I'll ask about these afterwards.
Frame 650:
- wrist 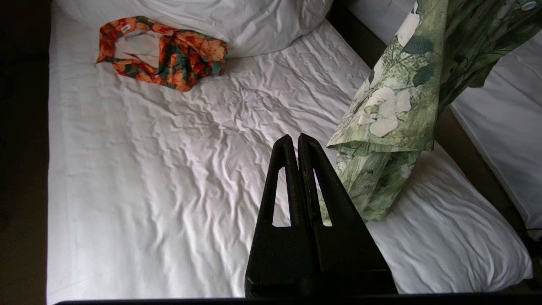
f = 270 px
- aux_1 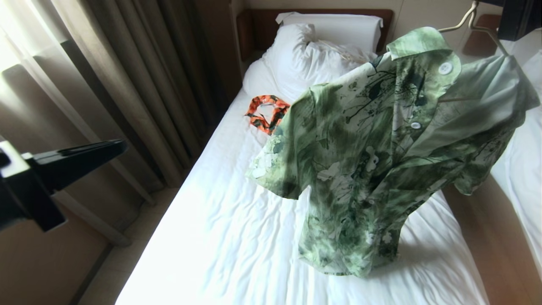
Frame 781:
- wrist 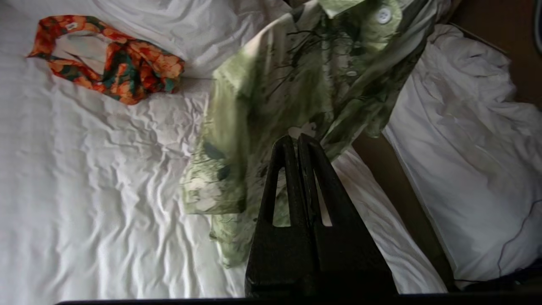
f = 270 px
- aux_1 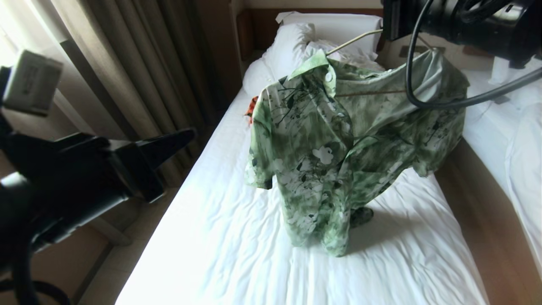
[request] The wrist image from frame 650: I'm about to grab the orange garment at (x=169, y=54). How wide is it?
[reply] 20.7 cm or so.
